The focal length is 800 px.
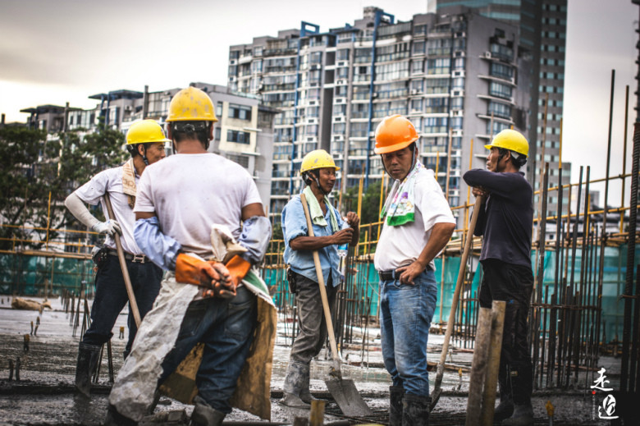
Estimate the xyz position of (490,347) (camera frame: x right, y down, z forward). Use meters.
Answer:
(0.91, 0.72, 4.25)

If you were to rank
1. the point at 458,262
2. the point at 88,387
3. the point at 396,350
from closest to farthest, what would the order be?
the point at 396,350, the point at 88,387, the point at 458,262

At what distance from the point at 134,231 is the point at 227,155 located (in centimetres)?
6839

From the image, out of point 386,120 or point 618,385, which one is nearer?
point 386,120

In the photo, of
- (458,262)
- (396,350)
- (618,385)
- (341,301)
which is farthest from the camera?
(458,262)

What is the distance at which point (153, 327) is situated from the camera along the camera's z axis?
407cm

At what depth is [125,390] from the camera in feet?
13.1

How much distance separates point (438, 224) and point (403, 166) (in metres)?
0.58

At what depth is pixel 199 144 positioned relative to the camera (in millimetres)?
4488

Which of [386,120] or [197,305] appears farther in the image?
[386,120]

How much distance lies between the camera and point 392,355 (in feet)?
17.9

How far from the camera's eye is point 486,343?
4219 millimetres

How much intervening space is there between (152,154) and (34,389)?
2.06 meters

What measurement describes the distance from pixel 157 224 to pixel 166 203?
132 millimetres

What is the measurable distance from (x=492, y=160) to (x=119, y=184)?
2991 millimetres

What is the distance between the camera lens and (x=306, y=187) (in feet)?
23.4

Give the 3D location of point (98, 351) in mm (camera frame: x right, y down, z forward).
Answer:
(-1728, 1080, 6195)

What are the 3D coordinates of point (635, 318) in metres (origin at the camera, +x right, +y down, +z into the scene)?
(2.55, 0.85, 6.44)

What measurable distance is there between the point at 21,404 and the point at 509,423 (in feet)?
11.4

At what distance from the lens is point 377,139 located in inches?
217

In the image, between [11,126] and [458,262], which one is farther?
[11,126]

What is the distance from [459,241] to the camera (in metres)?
18.0

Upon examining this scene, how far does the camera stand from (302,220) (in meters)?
6.74
